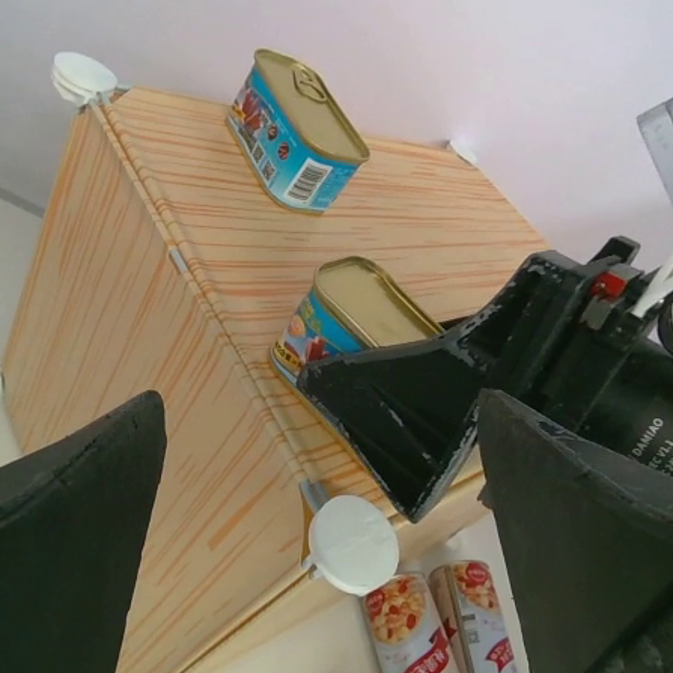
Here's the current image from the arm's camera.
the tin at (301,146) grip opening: 10 cm
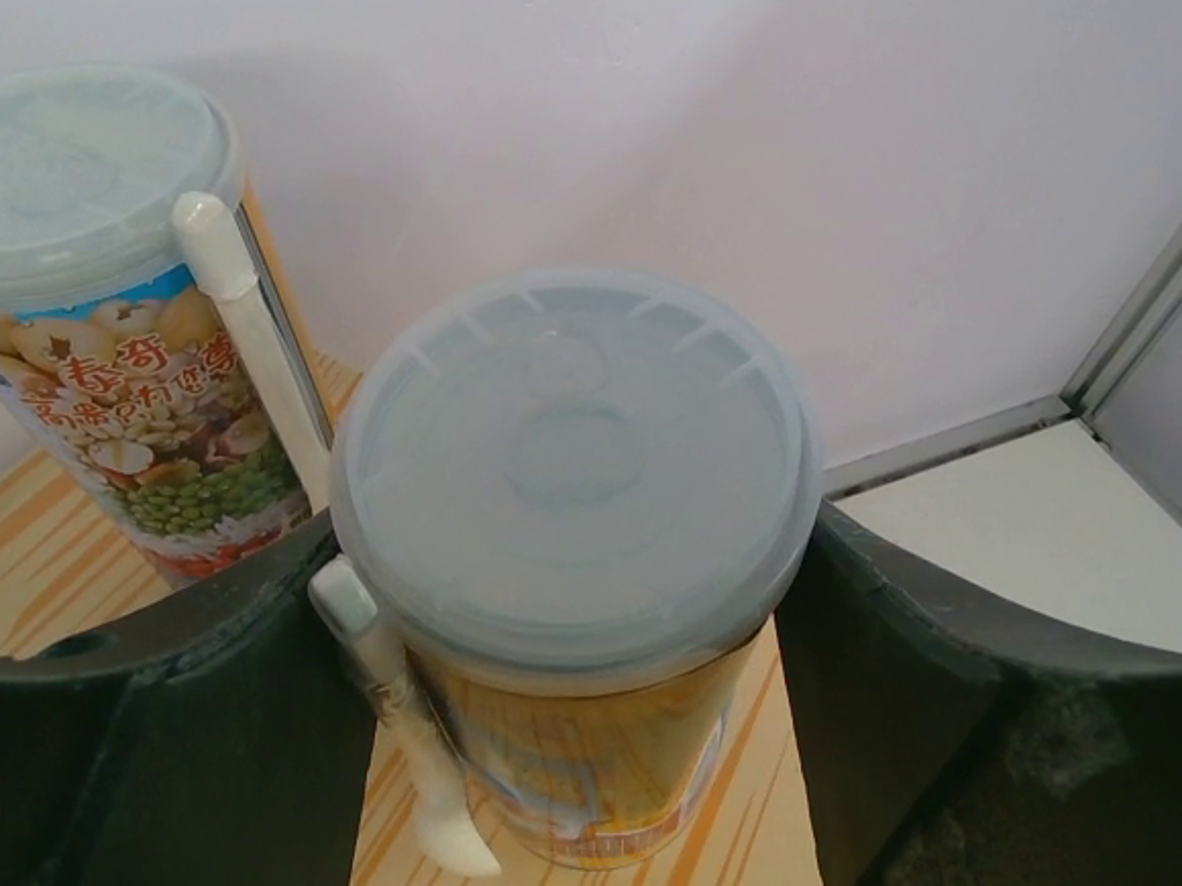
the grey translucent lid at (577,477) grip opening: 6 cm
